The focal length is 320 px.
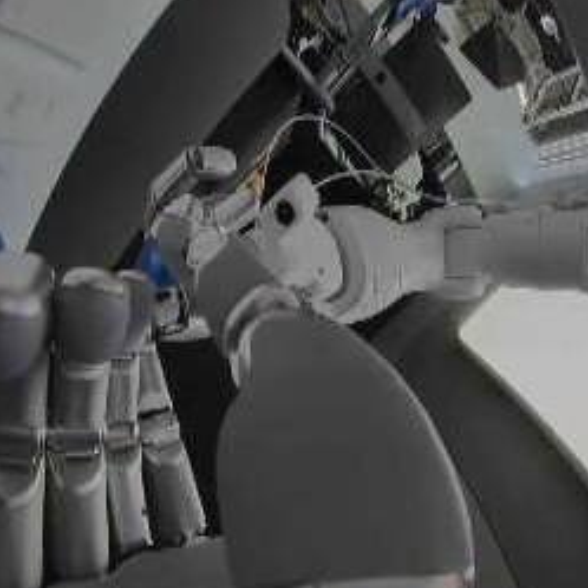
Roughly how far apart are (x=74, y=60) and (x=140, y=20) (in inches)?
2.71

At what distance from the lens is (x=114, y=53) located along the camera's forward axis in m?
0.218

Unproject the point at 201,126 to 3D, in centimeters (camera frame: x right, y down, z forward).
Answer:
(-16.2, -26.1, 56.7)

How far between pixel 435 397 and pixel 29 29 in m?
2.216

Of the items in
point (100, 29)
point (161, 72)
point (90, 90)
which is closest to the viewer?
point (100, 29)

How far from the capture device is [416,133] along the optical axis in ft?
3.499

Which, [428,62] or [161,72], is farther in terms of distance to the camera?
[428,62]

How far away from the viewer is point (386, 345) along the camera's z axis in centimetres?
261.1

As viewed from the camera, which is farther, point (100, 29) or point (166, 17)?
point (166, 17)

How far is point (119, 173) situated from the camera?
40.1cm

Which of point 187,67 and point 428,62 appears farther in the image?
point 428,62

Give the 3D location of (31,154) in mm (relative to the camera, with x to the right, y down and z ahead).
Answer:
(-210, -106, 199)

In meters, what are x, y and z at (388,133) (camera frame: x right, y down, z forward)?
(0.348, -0.455, 1.100)

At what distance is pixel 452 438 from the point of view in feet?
5.508

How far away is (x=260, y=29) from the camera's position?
451mm

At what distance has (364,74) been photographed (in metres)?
1.037

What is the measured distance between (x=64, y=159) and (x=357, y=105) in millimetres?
1084

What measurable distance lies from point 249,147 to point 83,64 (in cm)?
119.1

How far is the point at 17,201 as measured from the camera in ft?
0.712

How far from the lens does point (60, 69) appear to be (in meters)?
0.170

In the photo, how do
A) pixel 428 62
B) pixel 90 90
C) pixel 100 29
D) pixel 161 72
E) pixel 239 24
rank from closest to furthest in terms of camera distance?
1. pixel 100 29
2. pixel 90 90
3. pixel 161 72
4. pixel 239 24
5. pixel 428 62

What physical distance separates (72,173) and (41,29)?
0.602 ft

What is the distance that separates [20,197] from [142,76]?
0.528ft
